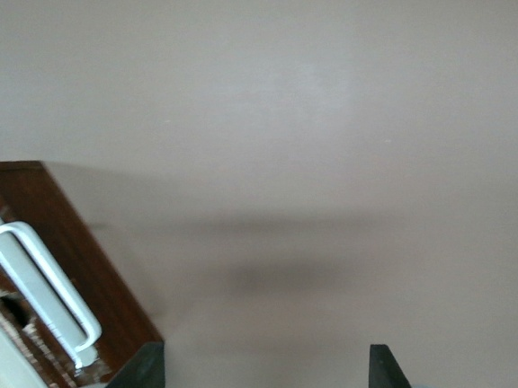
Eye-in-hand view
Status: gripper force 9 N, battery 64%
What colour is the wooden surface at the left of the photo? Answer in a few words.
Dark reddish brown
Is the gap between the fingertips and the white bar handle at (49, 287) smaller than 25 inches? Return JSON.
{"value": true}
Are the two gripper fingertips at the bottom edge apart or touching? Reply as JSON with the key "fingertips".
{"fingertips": "apart"}
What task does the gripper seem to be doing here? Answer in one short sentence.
It seems to be moving near a piece of wooden furniture with a handle, perhaps to open it.
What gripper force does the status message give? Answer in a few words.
9 N
